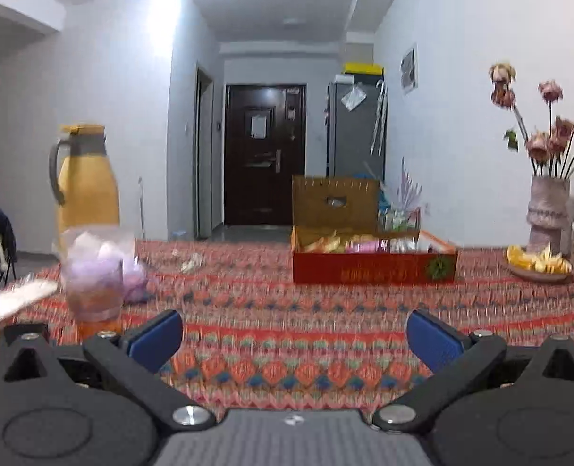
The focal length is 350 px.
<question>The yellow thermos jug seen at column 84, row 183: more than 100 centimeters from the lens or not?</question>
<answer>No</answer>
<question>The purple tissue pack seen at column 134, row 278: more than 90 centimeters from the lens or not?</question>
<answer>No</answer>
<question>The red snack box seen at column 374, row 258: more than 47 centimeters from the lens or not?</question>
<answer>Yes</answer>
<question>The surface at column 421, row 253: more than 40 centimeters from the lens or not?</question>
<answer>Yes</answer>
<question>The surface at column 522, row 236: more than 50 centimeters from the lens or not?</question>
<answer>Yes</answer>
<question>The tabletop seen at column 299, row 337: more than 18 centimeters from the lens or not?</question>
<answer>Yes</answer>
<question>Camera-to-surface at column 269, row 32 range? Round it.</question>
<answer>The range from the camera to the surface at column 269, row 32 is 392 centimeters.</answer>
